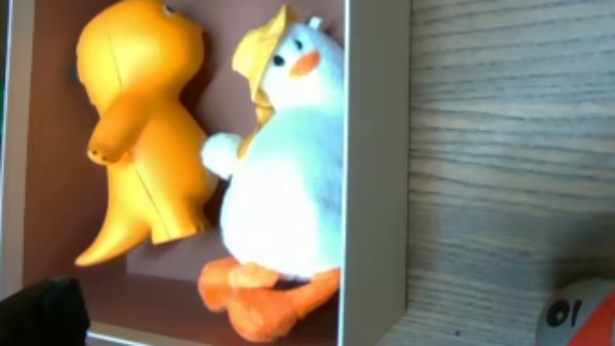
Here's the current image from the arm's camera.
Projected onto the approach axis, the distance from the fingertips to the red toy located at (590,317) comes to 4.1 inches.
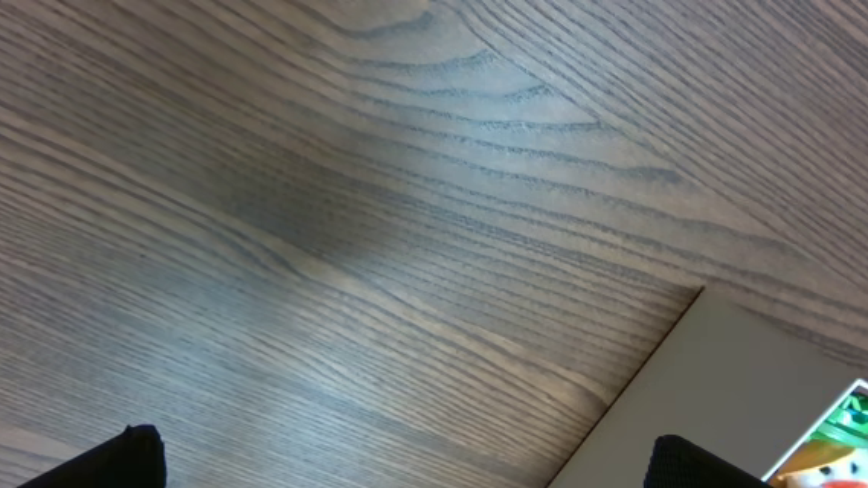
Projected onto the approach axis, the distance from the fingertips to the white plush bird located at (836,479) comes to 5.0 inches.
